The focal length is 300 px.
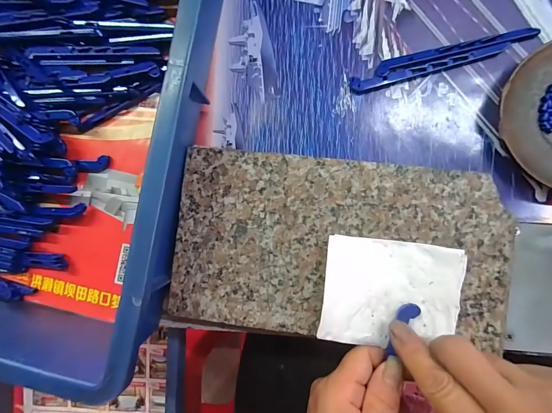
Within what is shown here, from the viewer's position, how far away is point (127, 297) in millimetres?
185

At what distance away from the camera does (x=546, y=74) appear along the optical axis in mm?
227

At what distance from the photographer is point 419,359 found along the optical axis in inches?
7.51

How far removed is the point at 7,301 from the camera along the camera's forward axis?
26.2cm

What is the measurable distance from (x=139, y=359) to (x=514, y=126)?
509mm

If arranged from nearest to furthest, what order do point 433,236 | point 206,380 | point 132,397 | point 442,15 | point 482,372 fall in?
point 482,372 < point 433,236 < point 442,15 < point 132,397 < point 206,380

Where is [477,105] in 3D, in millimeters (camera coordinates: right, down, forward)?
(159, -79, 240)

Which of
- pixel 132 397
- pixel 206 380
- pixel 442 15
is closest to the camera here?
pixel 442 15

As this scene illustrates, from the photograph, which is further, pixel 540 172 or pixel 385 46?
pixel 385 46

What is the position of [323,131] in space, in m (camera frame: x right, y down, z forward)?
(0.040, -0.062, 0.253)

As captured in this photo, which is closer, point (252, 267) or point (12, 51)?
point (252, 267)

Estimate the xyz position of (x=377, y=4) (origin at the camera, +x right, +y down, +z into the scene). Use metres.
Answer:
(0.083, -0.167, 0.251)

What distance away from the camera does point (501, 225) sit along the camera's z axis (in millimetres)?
213

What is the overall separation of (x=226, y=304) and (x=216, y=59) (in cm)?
20.5

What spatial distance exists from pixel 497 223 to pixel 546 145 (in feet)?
0.25

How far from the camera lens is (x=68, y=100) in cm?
26.7

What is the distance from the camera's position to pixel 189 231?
0.24m

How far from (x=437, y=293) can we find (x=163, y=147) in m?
0.21

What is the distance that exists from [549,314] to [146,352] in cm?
45.8

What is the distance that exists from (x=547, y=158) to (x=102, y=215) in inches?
14.13

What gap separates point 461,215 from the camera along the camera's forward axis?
0.22 m

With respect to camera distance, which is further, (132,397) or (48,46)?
(132,397)

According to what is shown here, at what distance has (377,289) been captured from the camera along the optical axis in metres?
0.22
